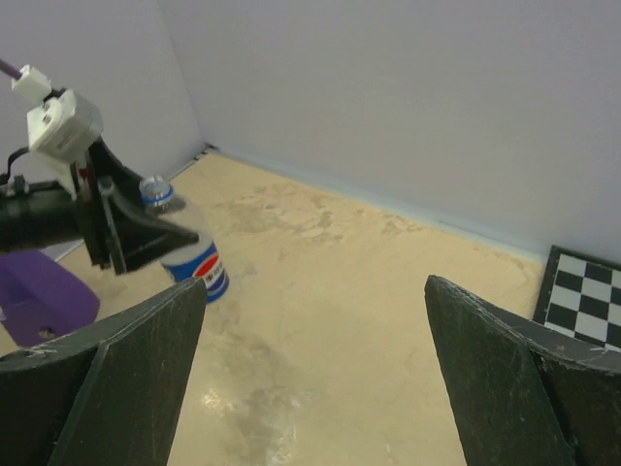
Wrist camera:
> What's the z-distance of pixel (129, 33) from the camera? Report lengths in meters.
Around 0.760 m
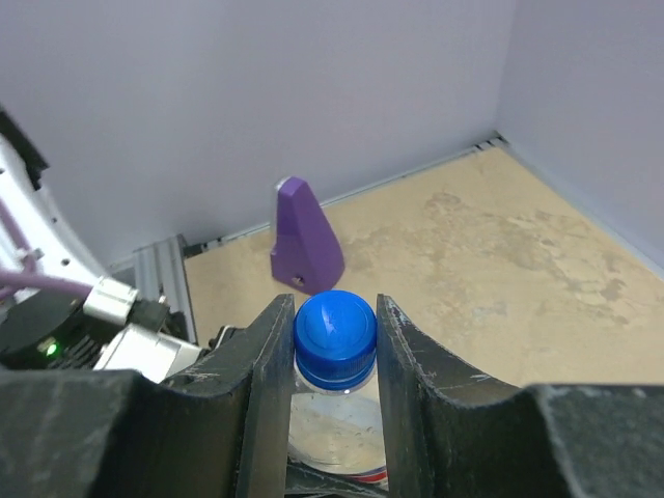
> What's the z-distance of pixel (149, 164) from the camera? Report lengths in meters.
Around 0.702 m
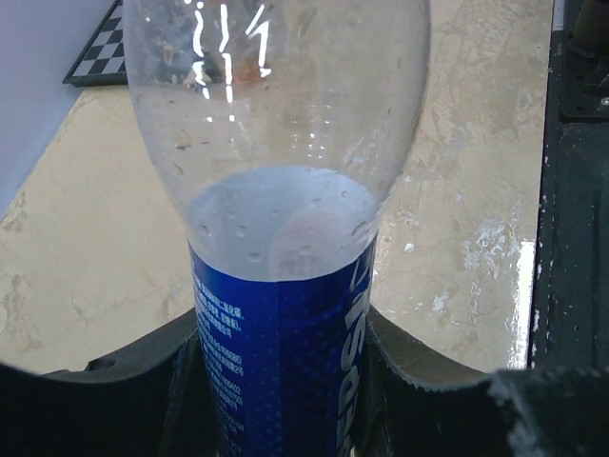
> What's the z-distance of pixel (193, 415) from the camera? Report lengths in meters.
Around 0.088 m
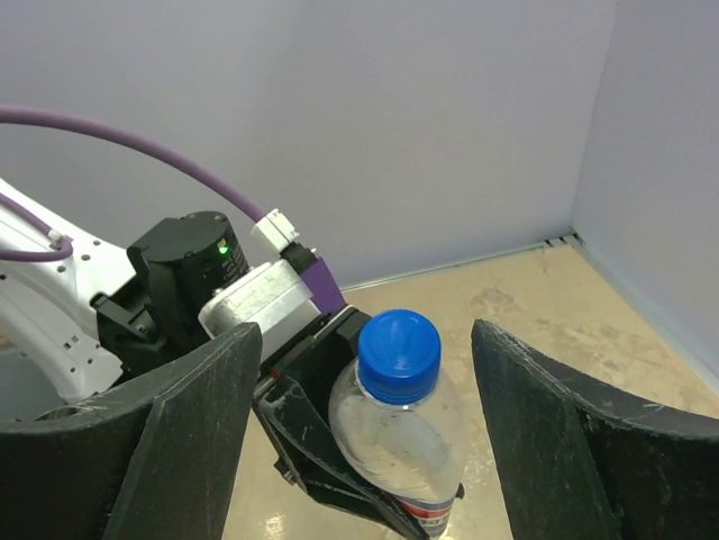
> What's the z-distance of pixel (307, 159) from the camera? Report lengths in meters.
Around 0.709 m
